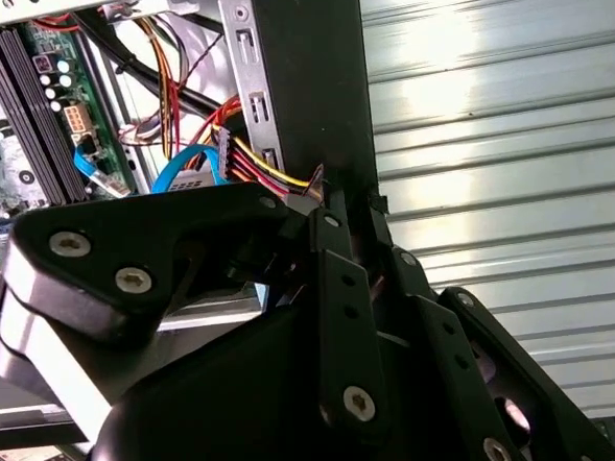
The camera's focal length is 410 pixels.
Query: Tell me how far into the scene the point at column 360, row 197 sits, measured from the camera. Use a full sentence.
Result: Measured from the camera, the point at column 360, row 197 is 167 mm away.
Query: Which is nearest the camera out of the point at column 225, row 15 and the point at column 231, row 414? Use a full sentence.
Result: From the camera's viewpoint, the closer of the point at column 225, row 15 and the point at column 231, row 414 is the point at column 231, row 414.
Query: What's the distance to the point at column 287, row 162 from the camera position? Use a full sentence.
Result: From the viewpoint of this photo, the point at column 287, row 162 is 167 mm away.
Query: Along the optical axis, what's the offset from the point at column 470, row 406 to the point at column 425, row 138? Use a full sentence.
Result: Relative to the camera, the point at column 425, row 138 is deeper than the point at column 470, row 406 by 262 mm.
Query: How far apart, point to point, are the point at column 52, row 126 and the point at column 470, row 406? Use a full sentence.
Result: Measured point to point, the point at column 52, row 126 and the point at column 470, row 406 are 344 mm apart.
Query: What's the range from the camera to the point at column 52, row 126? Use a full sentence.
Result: The distance between the lens and the point at column 52, row 126 is 312 mm.
